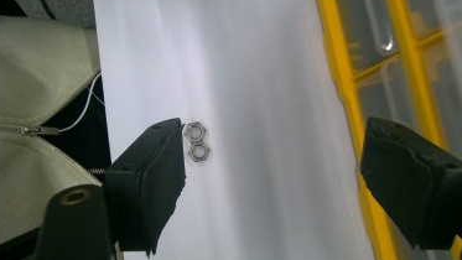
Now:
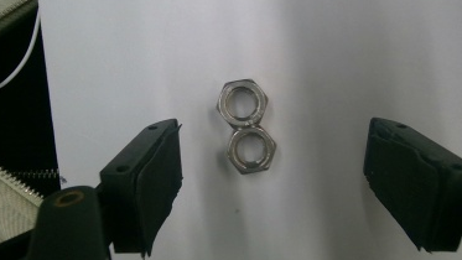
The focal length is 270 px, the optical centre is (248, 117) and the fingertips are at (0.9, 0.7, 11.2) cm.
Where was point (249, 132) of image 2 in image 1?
[198, 144]
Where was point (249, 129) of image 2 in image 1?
[198, 143]
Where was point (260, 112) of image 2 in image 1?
[203, 135]
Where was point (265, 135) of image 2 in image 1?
[205, 145]
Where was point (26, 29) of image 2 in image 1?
[84, 96]
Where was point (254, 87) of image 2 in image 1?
[200, 125]
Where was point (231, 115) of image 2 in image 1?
[190, 137]
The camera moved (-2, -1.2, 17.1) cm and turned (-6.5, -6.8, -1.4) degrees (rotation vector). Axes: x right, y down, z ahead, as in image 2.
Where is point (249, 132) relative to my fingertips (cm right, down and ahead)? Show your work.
Match in image 1: (198, 144)
Lens distortion: small
Corrected for the turn = (198, 144) rotated by (6.5, 6.8, 1.4) degrees = (231, 112)
Parallax in y = 112 - 132 = -20 px
Pixels from centre = 112 - 117 = -5 px
Depth = (focal length × move down - pixels from centre × move ahead) / parallax = (270 × (-1.2) - (-5) × 17.1) / (-20) = (-324 - (-85.5)) / (-20) = -238.5 / (-20) = 11.9 cm
Right of the camera = (x - centre x) × depth / focal length = (249 - 248) × 11.9 / 270 = 0.0 cm
Down from the camera = (y - centre y) × depth / focal length = (132 - 117) × 11.9 / 270 = 0.7 cm
From the fingertips = (right, down, depth) - fingertips = (0.0, 0.7, 11.9) - (0.9, 0.7, 11.2) = (-0.9, 0.0, 0.7) cm
Between the fingers? maybe
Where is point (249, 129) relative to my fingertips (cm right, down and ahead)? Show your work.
Match in image 1: (198, 143)
Lens distortion: small, but the parallax is too slight for a reliable depth
Depth by eye ≈ 12.5 cm
Right of the camera = (x - centre x) × depth / focal length = (249 - 248) × 12.5 / 270 = 0.0 cm
Down from the camera = (y - centre y) × depth / focal length = (129 - 117) × 12.5 / 270 = 0.6 cm
From the fingertips = (right, down, depth) - fingertips = (0.0, 0.6, 12.5) - (0.9, 0.7, 11.2) = (-0.9, -0.1, 1.3) cm
Between the fingers? maybe
